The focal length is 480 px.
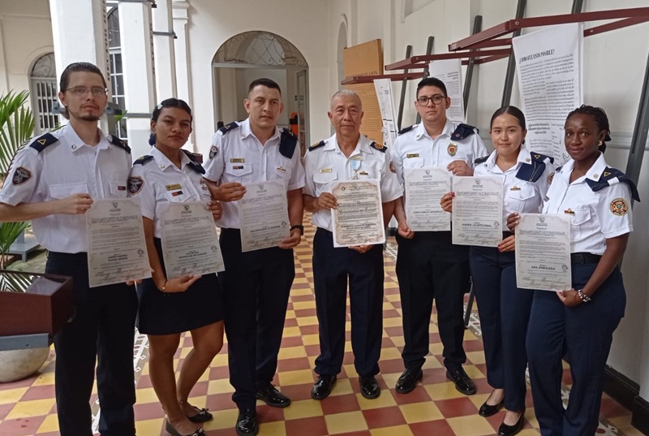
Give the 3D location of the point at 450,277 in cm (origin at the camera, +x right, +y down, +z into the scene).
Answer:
(69, 33, 264)

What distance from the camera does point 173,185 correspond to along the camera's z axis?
6.73ft

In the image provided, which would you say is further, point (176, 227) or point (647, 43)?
point (647, 43)

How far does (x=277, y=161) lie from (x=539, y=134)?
5.00 feet

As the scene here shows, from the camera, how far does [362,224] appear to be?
8.04ft

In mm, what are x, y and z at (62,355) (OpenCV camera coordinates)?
(-1033, 540, 1891)

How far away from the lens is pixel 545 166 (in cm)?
225

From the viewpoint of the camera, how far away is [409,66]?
4.40 m

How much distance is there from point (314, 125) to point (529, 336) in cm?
891

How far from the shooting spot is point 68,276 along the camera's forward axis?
1755mm

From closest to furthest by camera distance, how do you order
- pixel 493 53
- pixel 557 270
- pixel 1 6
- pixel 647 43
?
1. pixel 557 270
2. pixel 647 43
3. pixel 493 53
4. pixel 1 6

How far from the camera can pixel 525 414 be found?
8.41ft

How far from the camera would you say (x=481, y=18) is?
13.9ft

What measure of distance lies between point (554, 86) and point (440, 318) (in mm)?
1405

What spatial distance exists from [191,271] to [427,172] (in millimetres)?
1297

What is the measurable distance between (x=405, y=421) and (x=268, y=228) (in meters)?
1.25

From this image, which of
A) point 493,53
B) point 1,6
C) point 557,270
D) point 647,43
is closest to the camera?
point 557,270

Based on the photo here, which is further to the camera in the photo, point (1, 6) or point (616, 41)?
point (1, 6)

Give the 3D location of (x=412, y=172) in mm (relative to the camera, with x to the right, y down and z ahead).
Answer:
(468, -241, 2553)

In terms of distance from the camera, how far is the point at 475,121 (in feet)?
14.8

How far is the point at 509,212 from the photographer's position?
7.58ft

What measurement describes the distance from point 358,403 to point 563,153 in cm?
176
